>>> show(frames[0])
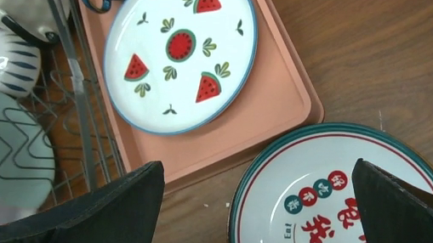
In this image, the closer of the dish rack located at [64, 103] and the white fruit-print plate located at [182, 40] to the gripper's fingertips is the white fruit-print plate.
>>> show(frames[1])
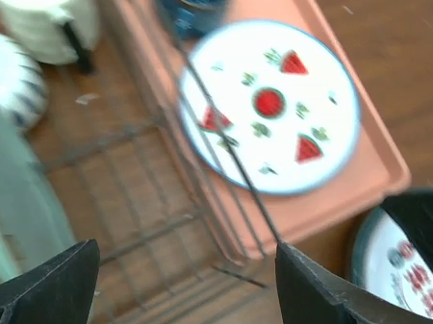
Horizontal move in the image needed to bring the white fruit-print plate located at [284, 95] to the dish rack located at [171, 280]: left.
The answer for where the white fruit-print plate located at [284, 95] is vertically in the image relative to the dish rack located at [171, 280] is up.
